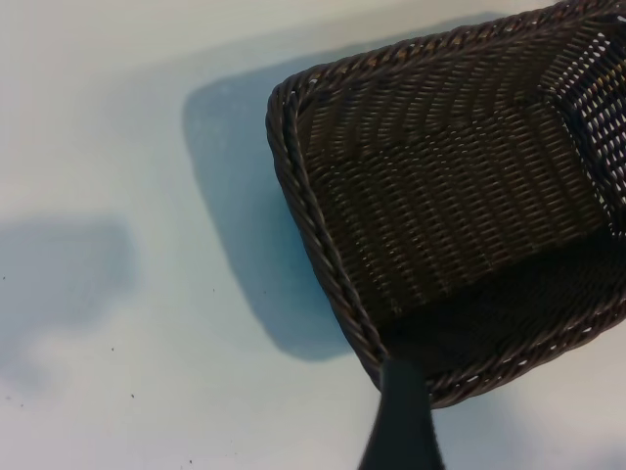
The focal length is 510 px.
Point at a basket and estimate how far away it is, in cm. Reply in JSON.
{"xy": [451, 164], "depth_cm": 40.6}
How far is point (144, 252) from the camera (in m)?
0.333
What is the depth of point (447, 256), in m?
0.383
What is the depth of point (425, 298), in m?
0.370
